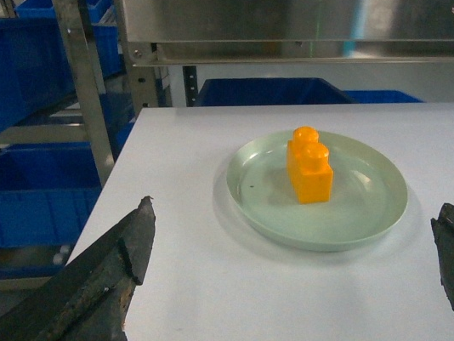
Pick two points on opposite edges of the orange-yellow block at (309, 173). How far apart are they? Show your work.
Physical size ~ 7.7 cm
Edges: (305, 126), (313, 203)
Size in the image = sqrt((313 - 305)**2 + (203 - 126)**2) = 77 px
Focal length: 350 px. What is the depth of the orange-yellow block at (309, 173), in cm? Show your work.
Depth = focal length * physical size / size in the image = 350 * 7.7 / 77 = 35.0 cm
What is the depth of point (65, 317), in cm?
6.5
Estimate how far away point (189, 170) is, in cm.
39.2
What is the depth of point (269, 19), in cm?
45.2
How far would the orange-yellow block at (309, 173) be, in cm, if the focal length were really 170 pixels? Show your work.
Depth = focal length * physical size / size in the image = 170 * 7.7 / 77 = 17.0 cm
